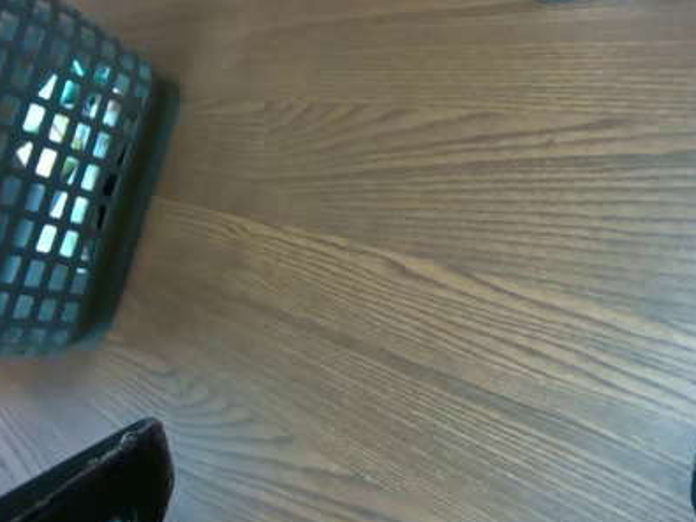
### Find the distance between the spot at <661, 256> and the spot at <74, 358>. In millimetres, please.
Approximately 667 mm.

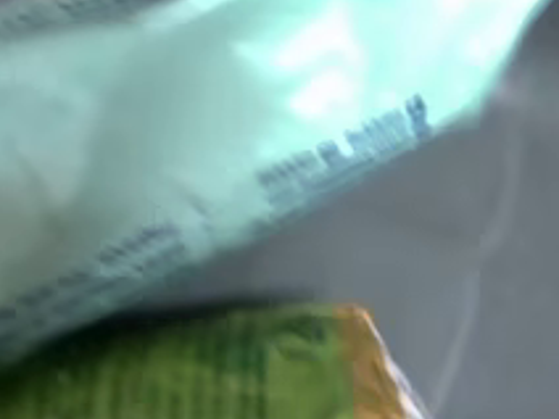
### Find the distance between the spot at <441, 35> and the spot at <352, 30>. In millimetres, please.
Approximately 9 mm.

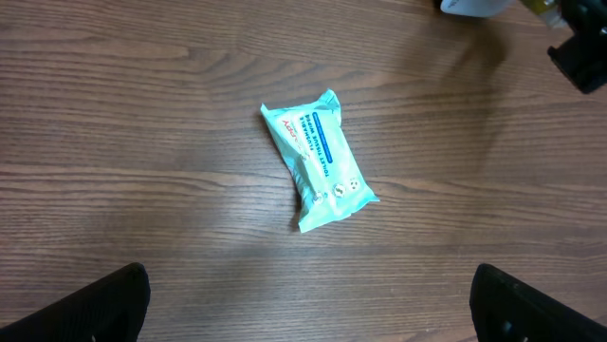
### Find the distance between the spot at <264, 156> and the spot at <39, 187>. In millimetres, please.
Approximately 192 mm.

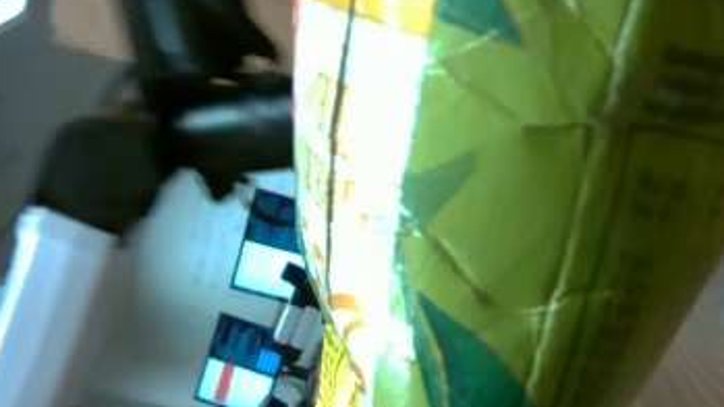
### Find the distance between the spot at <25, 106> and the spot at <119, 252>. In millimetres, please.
Approximately 3345 mm.

